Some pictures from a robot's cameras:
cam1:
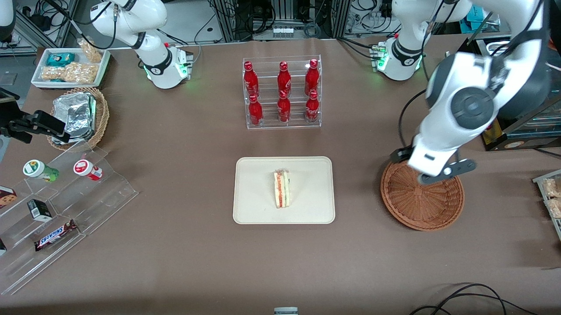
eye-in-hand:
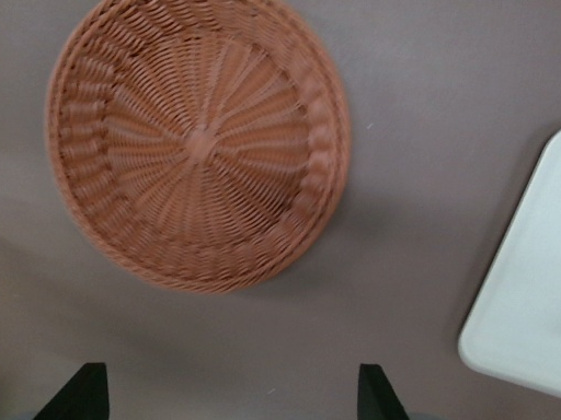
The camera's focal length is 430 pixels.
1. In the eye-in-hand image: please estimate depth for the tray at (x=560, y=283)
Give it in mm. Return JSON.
{"value_mm": 426}
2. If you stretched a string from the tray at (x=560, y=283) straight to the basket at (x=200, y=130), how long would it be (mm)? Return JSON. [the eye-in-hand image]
{"value_mm": 394}
